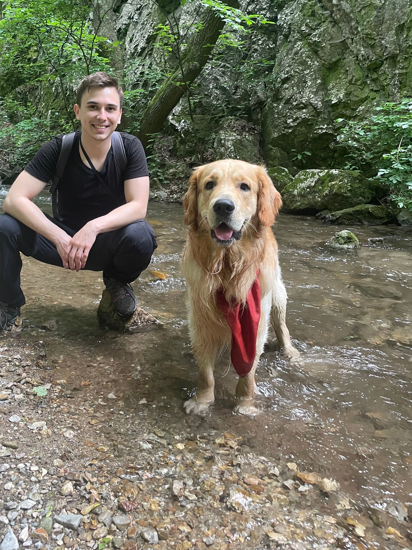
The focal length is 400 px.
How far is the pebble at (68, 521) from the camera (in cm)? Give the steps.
Edge pixels: (53, 519), (82, 519)
True size ≈ 9.8 cm
Apparent size = 82 - 53 = 29 px
Depth = focal length * true size / apparent size = 400 * 9.8 / 29 = 135.2 cm
